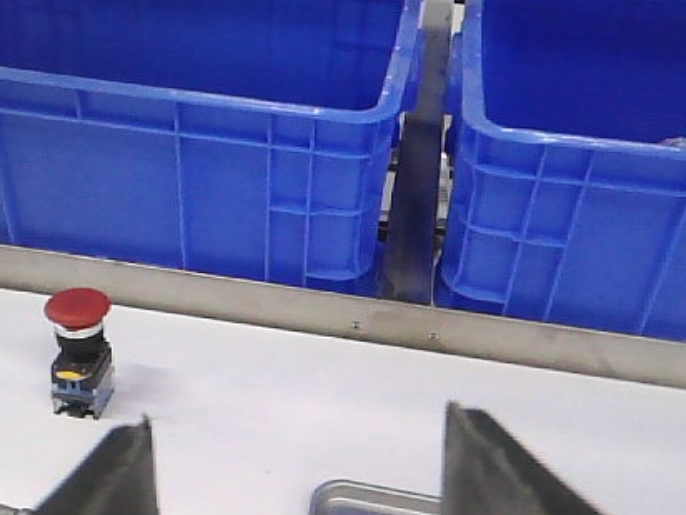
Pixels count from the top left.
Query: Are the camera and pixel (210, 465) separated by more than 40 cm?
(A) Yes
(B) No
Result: (A)
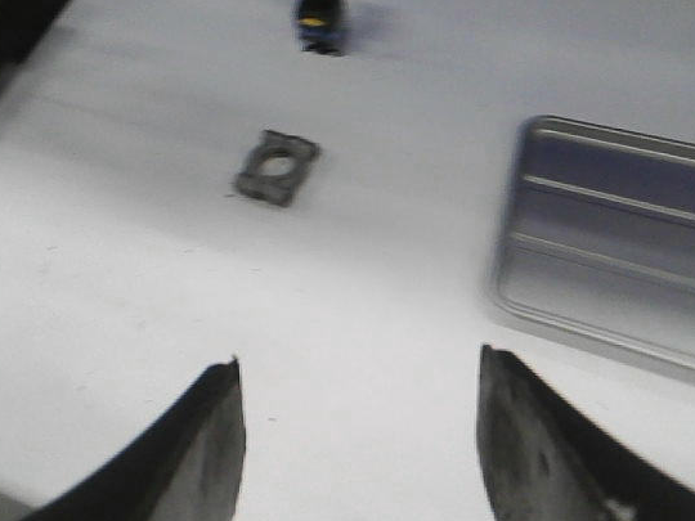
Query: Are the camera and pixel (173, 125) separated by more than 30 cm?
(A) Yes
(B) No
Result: (A)
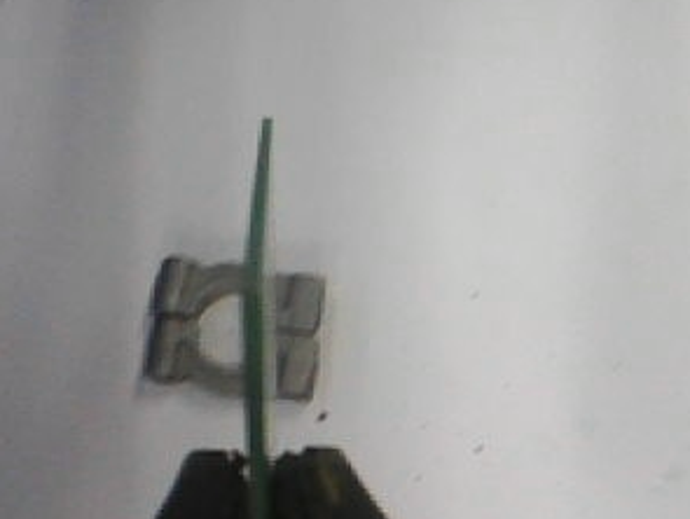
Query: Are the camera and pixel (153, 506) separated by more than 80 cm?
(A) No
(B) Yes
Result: (A)
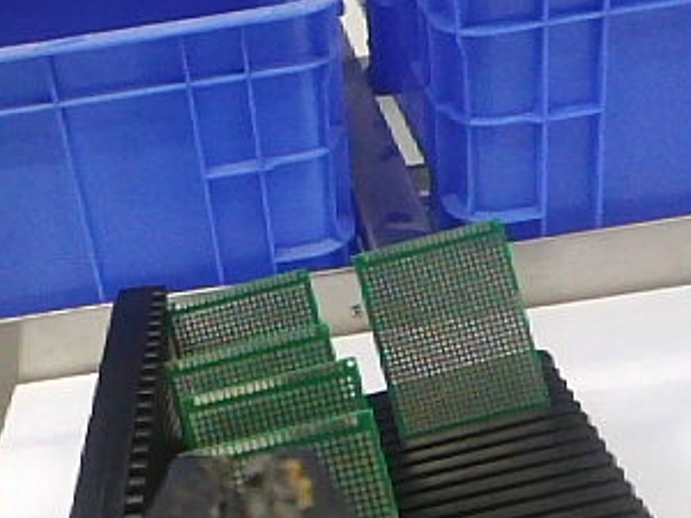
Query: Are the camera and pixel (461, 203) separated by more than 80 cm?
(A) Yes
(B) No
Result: (B)
